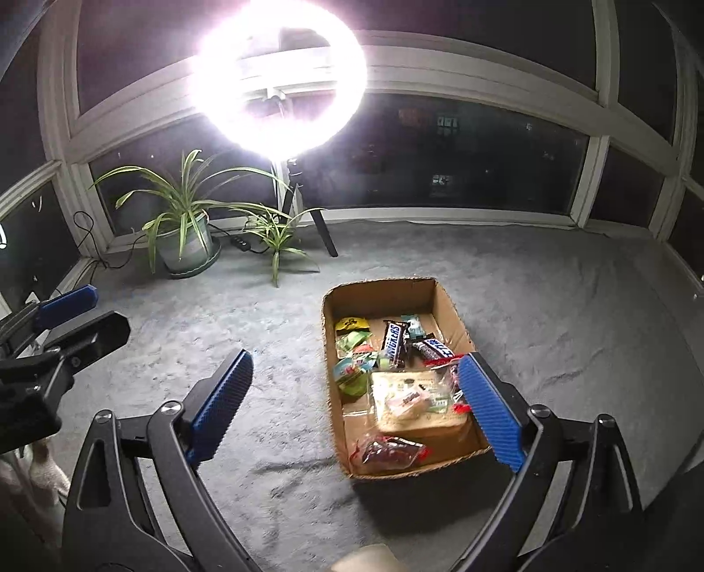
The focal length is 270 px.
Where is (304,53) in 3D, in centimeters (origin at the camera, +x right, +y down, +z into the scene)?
(-9.2, -42.4, 37.2)

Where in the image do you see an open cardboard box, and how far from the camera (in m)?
(383, 295), 0.403 m

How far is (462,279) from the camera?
0.482 meters

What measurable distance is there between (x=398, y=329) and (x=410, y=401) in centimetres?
12.1

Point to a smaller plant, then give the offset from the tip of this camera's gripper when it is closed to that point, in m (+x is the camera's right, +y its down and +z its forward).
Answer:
[275,235], offset (-0.143, -0.116, 0.348)

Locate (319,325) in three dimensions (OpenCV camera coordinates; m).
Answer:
(-0.052, 0.072, 0.412)

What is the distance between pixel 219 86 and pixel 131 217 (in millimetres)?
597

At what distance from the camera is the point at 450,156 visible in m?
0.581

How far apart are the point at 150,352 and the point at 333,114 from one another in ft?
1.624

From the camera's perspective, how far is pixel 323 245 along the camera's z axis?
0.581 m

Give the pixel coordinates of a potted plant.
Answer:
(185,246)

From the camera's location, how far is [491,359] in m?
0.347

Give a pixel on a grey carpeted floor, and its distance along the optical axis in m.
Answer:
[549, 308], 0.411 m

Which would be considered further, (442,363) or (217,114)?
(217,114)

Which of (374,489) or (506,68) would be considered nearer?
(374,489)

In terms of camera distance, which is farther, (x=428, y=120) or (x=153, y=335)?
(x=428, y=120)

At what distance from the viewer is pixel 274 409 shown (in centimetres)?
30.4

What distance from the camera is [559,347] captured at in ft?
1.125

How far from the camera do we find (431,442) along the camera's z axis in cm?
24.6

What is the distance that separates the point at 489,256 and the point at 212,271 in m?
0.599

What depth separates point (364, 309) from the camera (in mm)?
412

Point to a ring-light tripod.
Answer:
[323,232]
